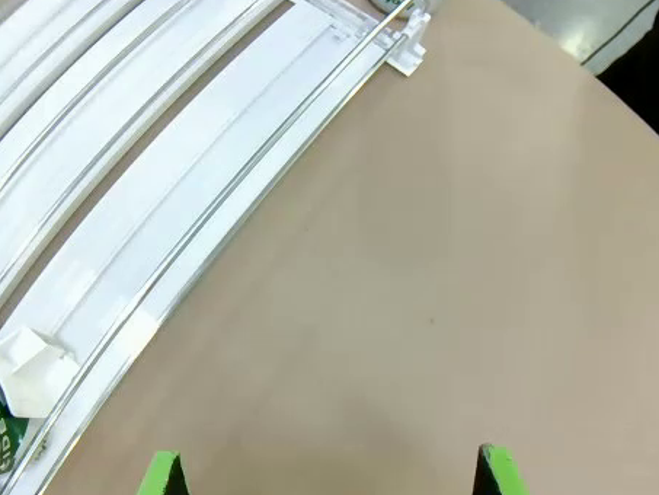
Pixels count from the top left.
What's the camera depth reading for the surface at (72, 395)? about 22.1 cm
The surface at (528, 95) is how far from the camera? about 31.6 cm
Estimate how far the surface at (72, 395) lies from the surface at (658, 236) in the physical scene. about 35.7 cm
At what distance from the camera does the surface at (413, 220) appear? about 28.0 cm
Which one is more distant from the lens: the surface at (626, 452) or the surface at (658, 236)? the surface at (658, 236)
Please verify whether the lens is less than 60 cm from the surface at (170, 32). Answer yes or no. yes
